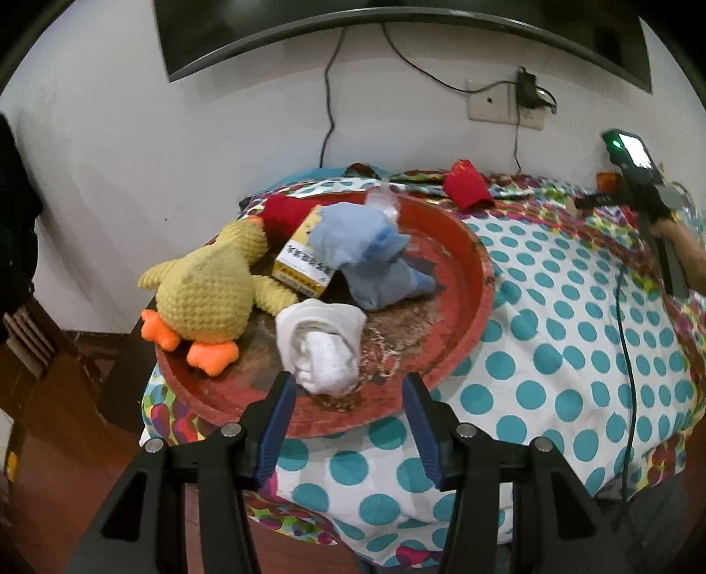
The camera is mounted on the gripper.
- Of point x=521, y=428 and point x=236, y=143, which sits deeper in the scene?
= point x=236, y=143
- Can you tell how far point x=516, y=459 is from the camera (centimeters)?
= 6.1
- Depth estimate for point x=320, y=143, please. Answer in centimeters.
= 44.7
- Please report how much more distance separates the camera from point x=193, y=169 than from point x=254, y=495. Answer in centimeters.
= 33.2
